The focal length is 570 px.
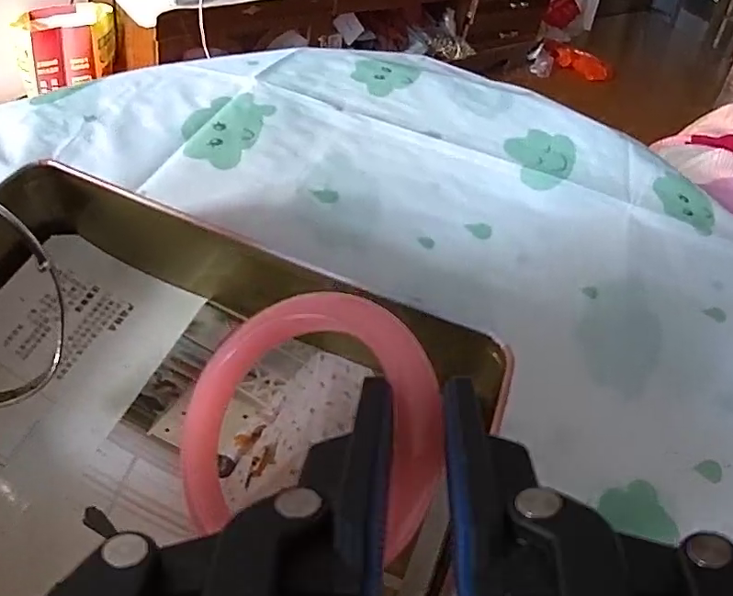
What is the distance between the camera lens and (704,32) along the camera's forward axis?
3.192m

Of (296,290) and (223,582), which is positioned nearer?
(223,582)

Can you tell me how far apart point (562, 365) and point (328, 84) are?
0.741 feet

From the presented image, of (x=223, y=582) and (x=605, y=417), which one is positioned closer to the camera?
(x=223, y=582)

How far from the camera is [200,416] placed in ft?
0.472

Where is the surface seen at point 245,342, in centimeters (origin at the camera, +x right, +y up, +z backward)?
(-3.2, -1.2, -14.8)

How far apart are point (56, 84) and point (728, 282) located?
128.0cm

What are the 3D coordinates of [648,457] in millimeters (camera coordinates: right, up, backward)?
(106, -63, -190)

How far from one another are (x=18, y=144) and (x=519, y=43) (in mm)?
1880

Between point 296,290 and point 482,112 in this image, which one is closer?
point 296,290

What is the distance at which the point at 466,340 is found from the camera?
0.561 ft

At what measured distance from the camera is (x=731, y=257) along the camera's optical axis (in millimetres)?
270

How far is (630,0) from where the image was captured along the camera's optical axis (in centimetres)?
282.7

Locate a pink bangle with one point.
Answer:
[208, 407]

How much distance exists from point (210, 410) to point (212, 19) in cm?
101.6

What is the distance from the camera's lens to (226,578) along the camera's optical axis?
0.206 feet

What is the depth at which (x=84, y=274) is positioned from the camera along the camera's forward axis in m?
0.215

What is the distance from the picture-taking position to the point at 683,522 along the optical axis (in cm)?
17.0

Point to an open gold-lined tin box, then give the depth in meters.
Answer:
(264, 273), 0.189 meters
